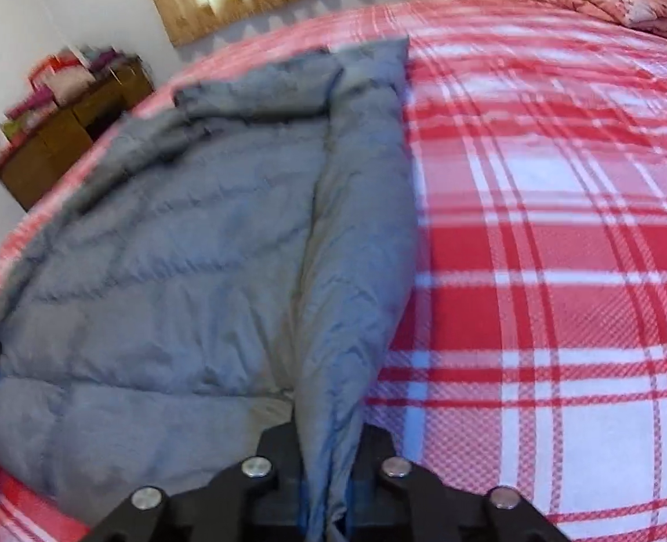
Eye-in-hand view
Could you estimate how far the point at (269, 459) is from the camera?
7.8 cm

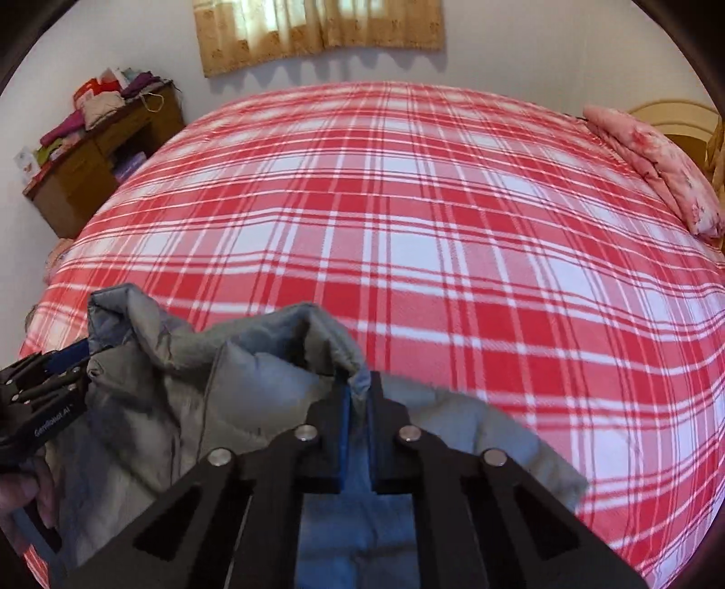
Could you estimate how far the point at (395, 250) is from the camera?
25.3 cm

